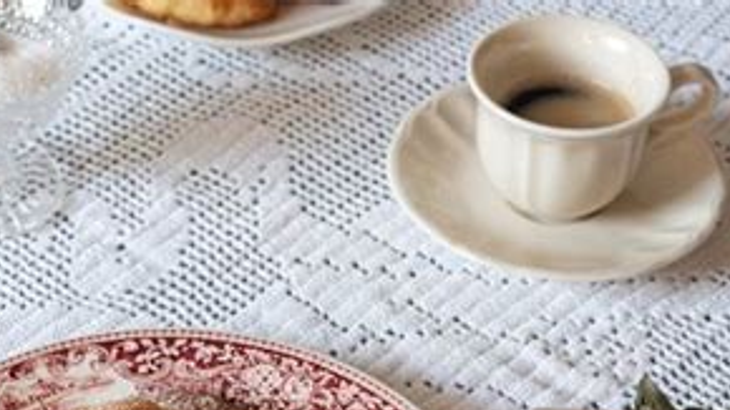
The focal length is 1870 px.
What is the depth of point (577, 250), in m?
1.104
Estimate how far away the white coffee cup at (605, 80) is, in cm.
109.0
